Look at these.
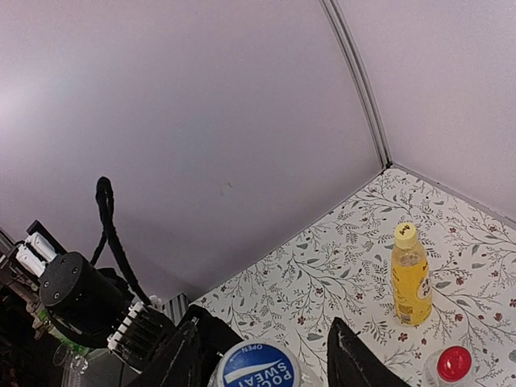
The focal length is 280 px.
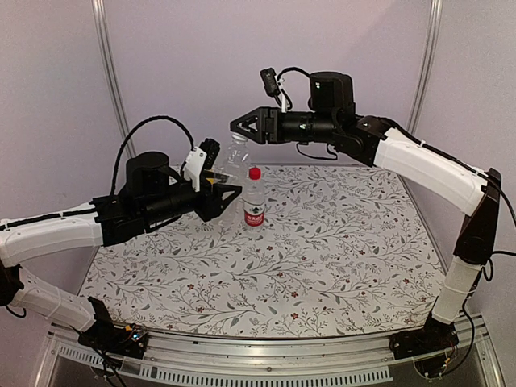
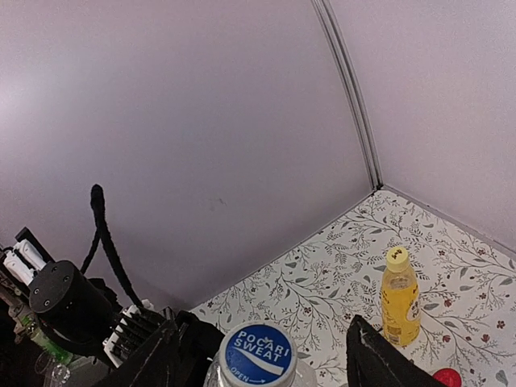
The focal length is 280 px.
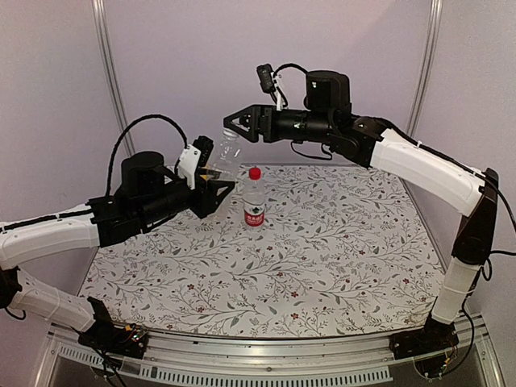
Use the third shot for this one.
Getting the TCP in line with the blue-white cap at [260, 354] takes 0.1 centimeters to the left and 0.6 centimeters down.
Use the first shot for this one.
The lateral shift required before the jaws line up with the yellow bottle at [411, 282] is 20.7 centimeters to the right.
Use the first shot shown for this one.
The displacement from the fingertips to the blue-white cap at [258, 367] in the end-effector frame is 0.2 centimeters to the left, 0.2 centimeters down and 1.4 centimeters back.
